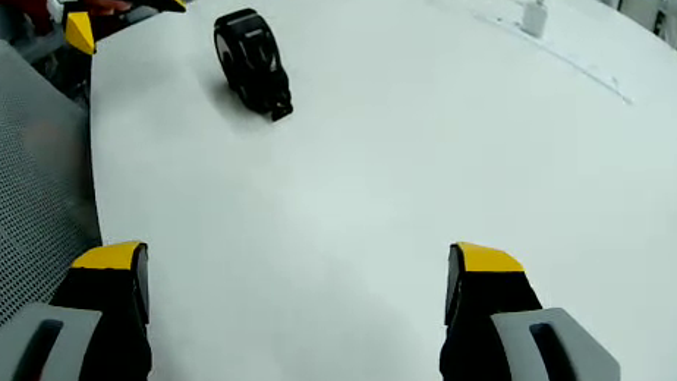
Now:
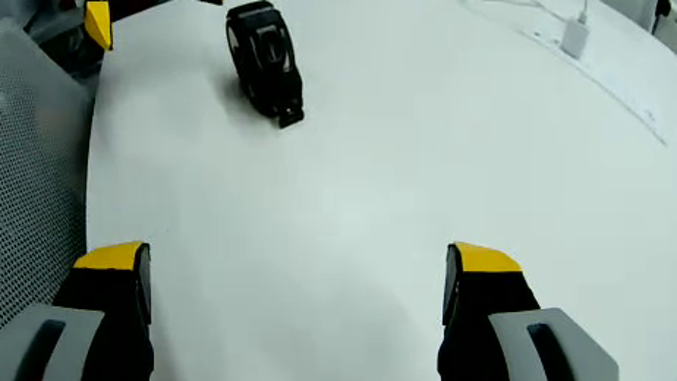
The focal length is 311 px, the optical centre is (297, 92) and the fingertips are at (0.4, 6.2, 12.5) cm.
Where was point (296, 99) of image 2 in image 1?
[284, 93]
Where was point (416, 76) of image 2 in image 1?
[390, 67]
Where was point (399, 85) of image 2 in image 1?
[375, 76]
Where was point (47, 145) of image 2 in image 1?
[48, 160]
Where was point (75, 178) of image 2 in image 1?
[78, 190]
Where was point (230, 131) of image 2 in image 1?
[223, 130]
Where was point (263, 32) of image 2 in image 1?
[251, 36]
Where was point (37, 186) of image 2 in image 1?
[42, 201]
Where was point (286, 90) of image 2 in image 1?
[274, 87]
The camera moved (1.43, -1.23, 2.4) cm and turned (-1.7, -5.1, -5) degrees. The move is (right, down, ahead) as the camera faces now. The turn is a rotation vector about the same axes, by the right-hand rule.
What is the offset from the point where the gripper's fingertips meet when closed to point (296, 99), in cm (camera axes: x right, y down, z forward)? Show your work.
In image 1: (284, 93)
Lens distortion: small
Without the rotation = (284, 93) rotated by (1.7, 5.1, 5) degrees = (312, 84)
Shift in x = 312 - 296 = 16 px
Pixels from centre = 312 - 297 = 15 px
Depth = (focal length · move right - pixels from centre · move ahead) / shift = (311 · 1.43 - 15 · 2.4) / 16 = (444.73 - 36) / 16 = 408.73 / 16 = 25.5 cm
Right of the camera = (x - centre x) · depth / focal length = (296 - 297) · 25.5 / 311 = -0.1 cm
Down from the camera = (y - centre y) · depth / focal length = (99 - 92) · 25.5 / 311 = 0.6 cm
From the fingertips = (right, down, depth) - fingertips = (-0.1, 0.6, 25.5) - (0.4, 6.2, 12.5) = (-0.5, -5.6, 13.0) cm
If I closed now, would that point be between the fingertips? no
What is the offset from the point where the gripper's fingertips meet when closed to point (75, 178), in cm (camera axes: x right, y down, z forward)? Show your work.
In image 1: (78, 190)
Lens distortion: large, but it has little effect on this depth
Without the rotation = (78, 190) rotated by (1.7, 5.1, 5) degrees = (112, 158)
Shift in x = 112 - 75 = 37 px
Pixels from centre = 112 - 297 = -185 px
Depth = (focal length · move right - pixels from centre · move ahead) / shift = (311 · 1.43 - (-185) · 2.4) / 37 = (444.73 - (-444)) / 37 = 888.73 / 37 = 24.0 cm
Right of the camera ≈ -21.7 cm
Down from the camera ≈ 8.4 cm
From the fingertips = (right, down, depth) - fingertips = (-21.7, 8.4, 24.0) - (0.4, 6.2, 12.5) = (-22.1, 2.2, 11.5) cm
If I closed now, would that point be between the fingertips? no
